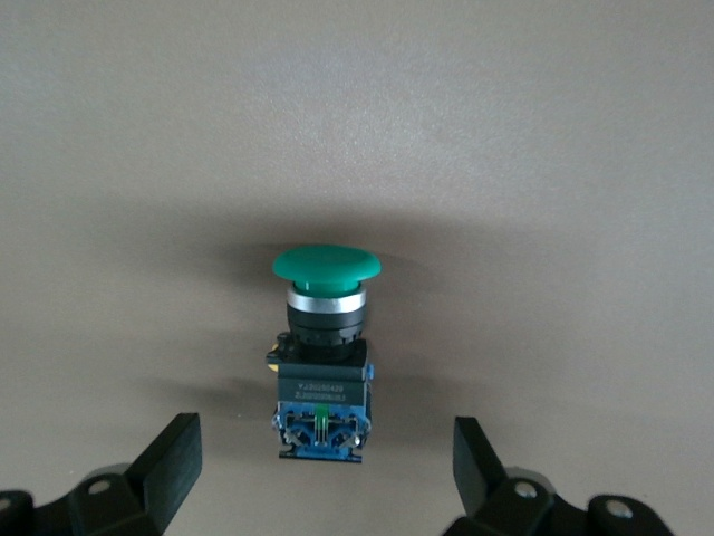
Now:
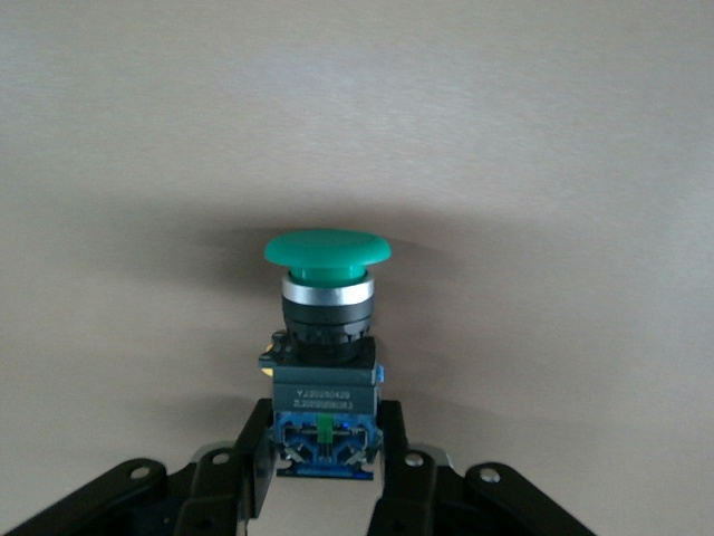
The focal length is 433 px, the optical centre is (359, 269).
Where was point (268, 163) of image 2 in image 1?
[270, 169]
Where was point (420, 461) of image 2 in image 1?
on the gripper
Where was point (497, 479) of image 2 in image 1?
on the gripper
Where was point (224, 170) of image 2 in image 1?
[230, 174]
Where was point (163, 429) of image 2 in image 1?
[169, 409]
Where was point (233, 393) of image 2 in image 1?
[234, 379]
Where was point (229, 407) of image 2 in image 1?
[229, 391]
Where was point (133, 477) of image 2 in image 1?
on the gripper
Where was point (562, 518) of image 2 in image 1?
on the gripper
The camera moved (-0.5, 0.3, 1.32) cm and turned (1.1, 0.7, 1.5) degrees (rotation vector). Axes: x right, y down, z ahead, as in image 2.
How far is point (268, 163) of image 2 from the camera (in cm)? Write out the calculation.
Match in image 1: (270, 169)
Lens distortion: small
Without the rotation = (270, 169) rotated by (-1.1, -0.7, -1.5) degrees = (262, 180)
Shift in y = 180 - 163 = 17 px
Pixels from centre = 180 - 269 = -89 px
Depth = (focal length * move down - pixels from centre * move ahead) / shift = (433 * 0.3 - (-89) * 1.32) / 17 = (129.9 - (-117.48)) / 17 = 247.38 / 17 = 14.6 cm
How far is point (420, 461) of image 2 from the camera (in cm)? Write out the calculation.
Match in image 1: it moves with the camera, so can't triangulate
Depth by eye ≈ 11.5 cm
